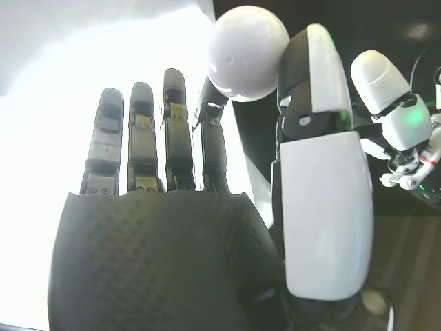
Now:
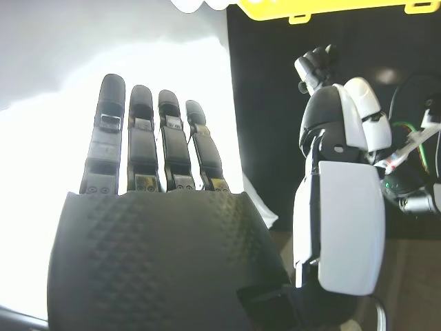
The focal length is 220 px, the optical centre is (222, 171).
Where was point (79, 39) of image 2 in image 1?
[16, 30]
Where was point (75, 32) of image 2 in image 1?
[9, 22]
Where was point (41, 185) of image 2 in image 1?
[8, 201]
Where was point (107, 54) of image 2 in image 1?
[55, 44]
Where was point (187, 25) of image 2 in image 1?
out of view
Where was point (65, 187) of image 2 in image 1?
[36, 200]
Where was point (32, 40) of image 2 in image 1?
out of view
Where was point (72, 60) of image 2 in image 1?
[12, 57]
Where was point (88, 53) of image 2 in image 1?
[31, 45]
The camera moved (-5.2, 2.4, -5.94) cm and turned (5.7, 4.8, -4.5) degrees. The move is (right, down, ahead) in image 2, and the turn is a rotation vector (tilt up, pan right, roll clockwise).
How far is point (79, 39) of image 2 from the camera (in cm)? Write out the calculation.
Match in image 1: (16, 30)
Lens distortion: too large to triangulate
Depth: about 30.5 cm
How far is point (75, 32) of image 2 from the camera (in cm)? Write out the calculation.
Match in image 1: (9, 22)
Lens distortion: too large to triangulate
Depth: about 30.0 cm
